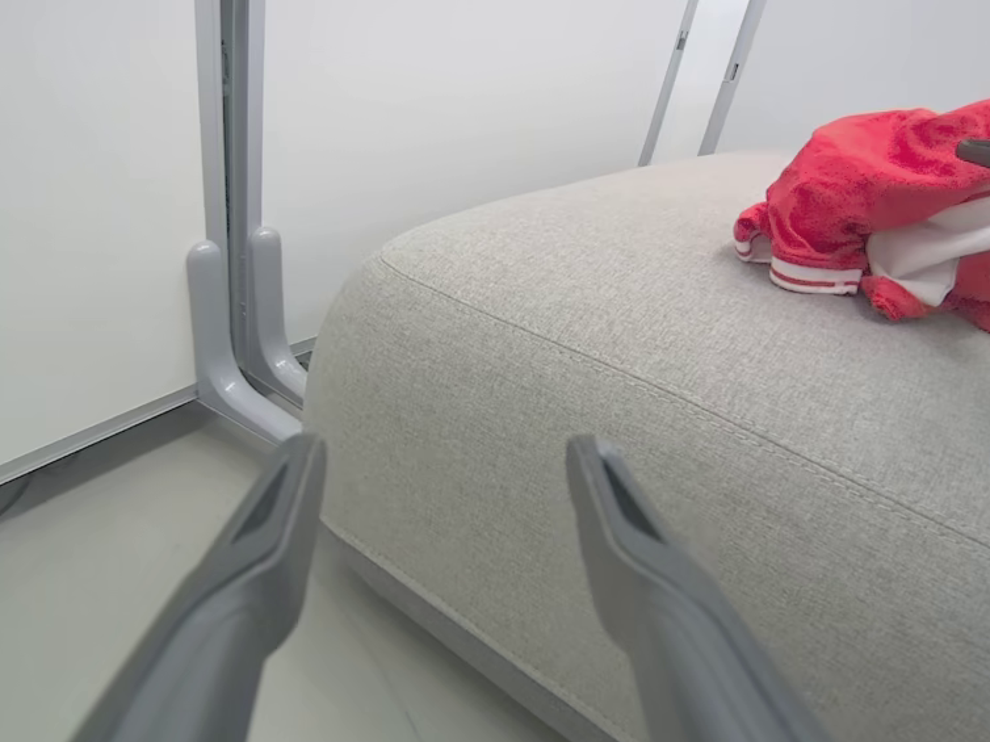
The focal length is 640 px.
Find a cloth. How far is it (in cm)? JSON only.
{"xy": [882, 219], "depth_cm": 36.4}
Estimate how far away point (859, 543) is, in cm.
29.1
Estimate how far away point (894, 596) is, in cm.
28.3
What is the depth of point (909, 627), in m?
0.281
